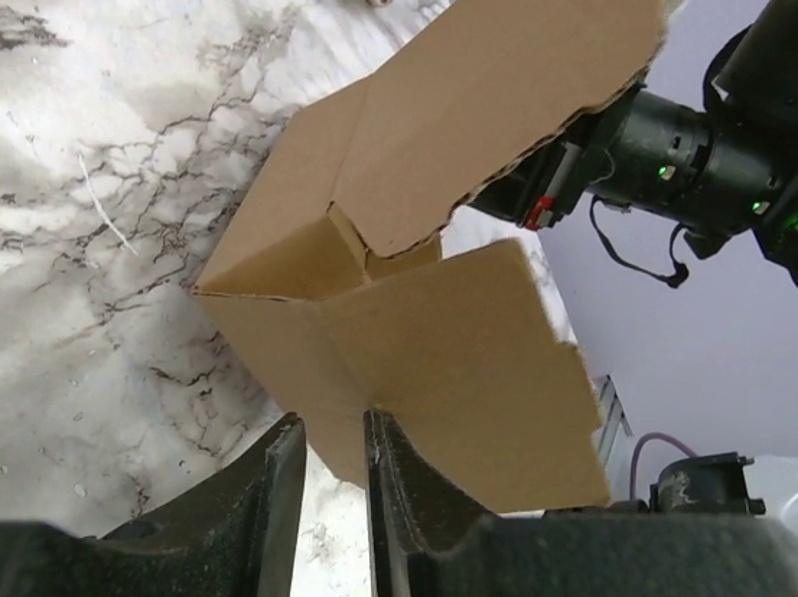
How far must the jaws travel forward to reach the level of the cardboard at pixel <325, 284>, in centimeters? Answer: 3.4
